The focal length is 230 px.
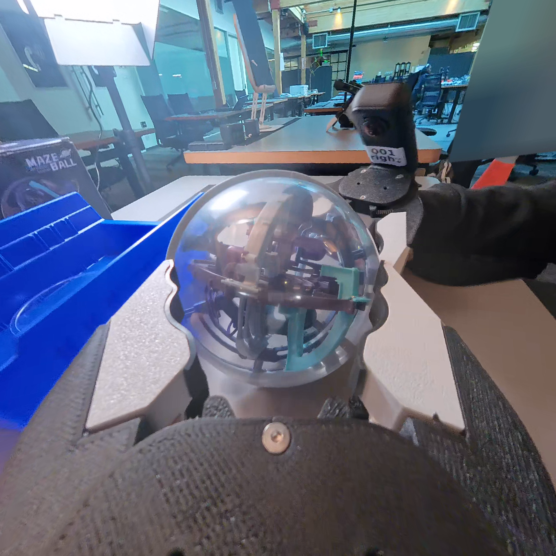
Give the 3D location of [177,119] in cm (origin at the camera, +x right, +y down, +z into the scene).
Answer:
(-125.4, -197.4, 289.8)

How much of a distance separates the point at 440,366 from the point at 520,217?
0.33 meters

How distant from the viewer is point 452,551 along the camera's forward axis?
1.46 inches

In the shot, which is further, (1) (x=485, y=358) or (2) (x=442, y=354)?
(1) (x=485, y=358)

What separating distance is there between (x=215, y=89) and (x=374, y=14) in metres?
3.75

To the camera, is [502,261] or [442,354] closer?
[442,354]

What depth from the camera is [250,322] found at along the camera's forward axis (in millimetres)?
129

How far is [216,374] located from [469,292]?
0.30 m

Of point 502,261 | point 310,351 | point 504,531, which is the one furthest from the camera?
point 502,261

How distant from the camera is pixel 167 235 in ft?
0.84

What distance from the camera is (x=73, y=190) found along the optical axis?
1.215 ft

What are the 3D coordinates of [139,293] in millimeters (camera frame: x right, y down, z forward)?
(-59, 7, 98)

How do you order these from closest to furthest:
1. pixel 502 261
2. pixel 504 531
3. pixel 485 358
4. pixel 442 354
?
1. pixel 504 531
2. pixel 442 354
3. pixel 485 358
4. pixel 502 261

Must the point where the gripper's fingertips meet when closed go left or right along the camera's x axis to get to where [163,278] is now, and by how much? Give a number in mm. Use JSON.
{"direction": "left", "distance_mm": 53}

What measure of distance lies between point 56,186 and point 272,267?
0.42 m

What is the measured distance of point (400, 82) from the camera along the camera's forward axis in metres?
0.18

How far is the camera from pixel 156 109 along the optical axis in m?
3.47

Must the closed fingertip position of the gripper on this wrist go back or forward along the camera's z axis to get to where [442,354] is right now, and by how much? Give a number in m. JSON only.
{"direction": "back", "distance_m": 0.079}

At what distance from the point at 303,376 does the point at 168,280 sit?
3.67 inches

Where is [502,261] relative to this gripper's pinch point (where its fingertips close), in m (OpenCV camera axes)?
(0.286, -0.007, 0.145)

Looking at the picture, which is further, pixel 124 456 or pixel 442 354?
pixel 442 354

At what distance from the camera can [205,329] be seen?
134 millimetres

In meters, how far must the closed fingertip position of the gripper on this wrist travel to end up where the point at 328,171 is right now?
0.65

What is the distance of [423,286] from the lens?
293 millimetres

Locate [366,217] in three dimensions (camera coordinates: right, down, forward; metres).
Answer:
(0.096, -0.065, 0.252)

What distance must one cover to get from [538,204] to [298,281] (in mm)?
345

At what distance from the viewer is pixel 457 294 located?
0.28 meters
